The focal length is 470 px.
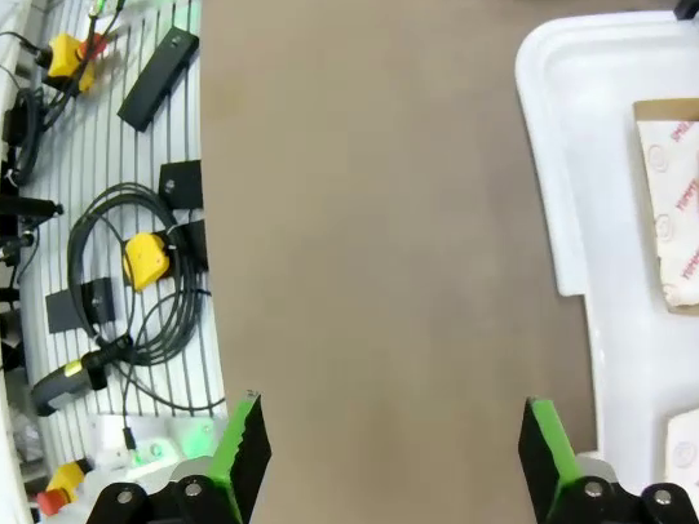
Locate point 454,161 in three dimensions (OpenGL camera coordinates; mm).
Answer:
(70, 68, -305)

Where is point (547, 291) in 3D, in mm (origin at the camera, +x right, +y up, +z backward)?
(126, -18, -281)

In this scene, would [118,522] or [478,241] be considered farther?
[478,241]

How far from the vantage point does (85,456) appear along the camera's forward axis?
591mm

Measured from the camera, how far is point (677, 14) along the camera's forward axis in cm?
22.7

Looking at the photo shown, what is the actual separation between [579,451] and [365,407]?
0.151 metres

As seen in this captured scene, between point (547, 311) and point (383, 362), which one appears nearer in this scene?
point (547, 311)

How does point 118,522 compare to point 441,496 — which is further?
point 441,496

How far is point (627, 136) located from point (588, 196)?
5.2 centimetres

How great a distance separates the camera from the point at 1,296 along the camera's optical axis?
0.633 metres

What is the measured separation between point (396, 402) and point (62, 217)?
60.7 cm

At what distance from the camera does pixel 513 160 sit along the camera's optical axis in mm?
292

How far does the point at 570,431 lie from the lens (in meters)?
0.268

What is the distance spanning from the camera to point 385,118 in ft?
1.060

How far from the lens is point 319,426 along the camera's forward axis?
1.064ft

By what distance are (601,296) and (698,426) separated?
11.2 cm

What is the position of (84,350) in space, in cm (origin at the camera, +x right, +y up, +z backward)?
(-38.4, -12.3, -59.3)

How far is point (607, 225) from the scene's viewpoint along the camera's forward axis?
264 mm

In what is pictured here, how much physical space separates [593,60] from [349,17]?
0.616ft

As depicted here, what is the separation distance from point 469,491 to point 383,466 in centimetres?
6.4

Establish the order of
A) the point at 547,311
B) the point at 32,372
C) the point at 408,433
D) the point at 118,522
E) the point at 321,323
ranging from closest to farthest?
1. the point at 118,522
2. the point at 547,311
3. the point at 408,433
4. the point at 321,323
5. the point at 32,372

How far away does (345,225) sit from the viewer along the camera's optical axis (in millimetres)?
327

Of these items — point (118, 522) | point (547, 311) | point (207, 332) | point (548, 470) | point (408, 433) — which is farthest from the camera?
point (207, 332)
